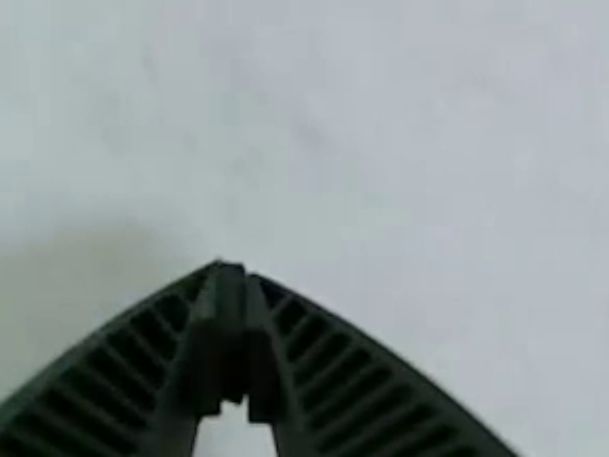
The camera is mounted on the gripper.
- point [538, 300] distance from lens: 0.15 m
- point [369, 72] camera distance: 0.15 m
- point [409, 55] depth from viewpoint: 0.15 m
